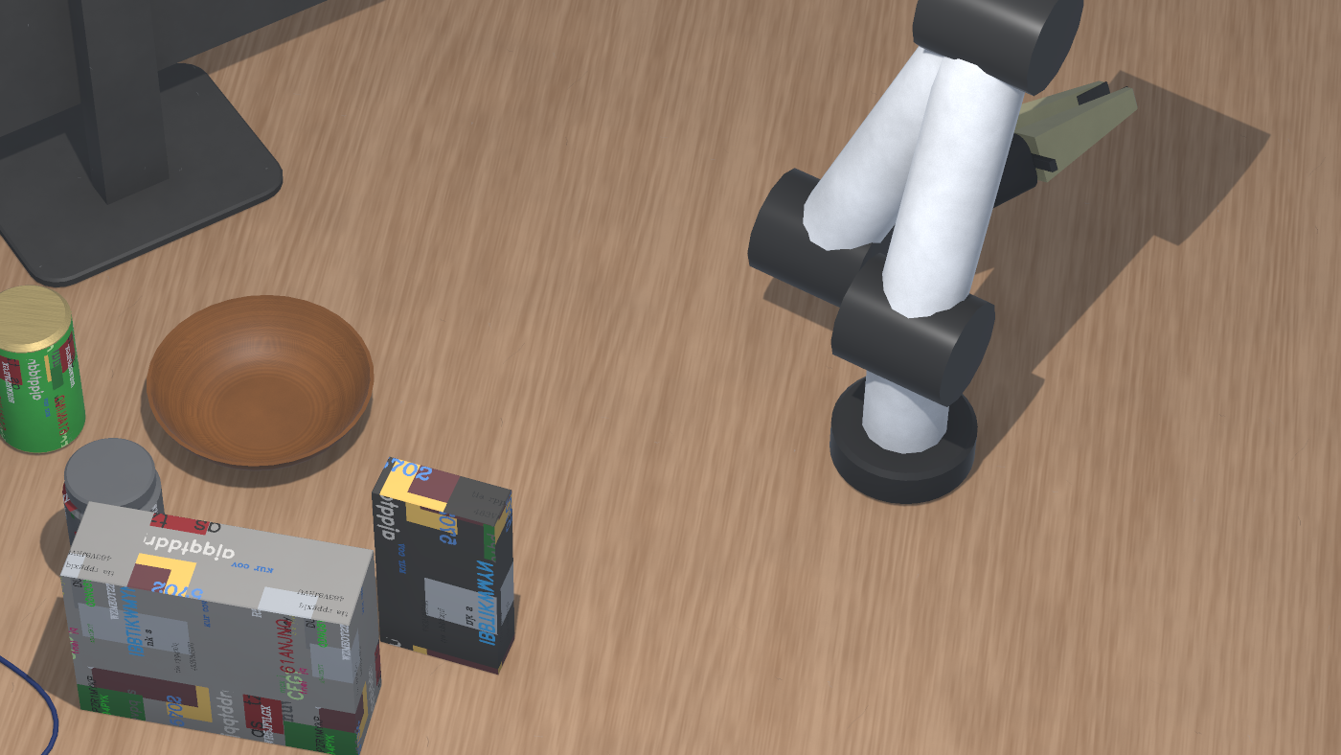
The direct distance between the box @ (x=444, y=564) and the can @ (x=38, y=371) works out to 0.36 m.
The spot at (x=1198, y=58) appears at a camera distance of 3.32 m.
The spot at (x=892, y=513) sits 3.00 m from the camera.
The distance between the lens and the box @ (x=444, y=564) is 2.82 m.
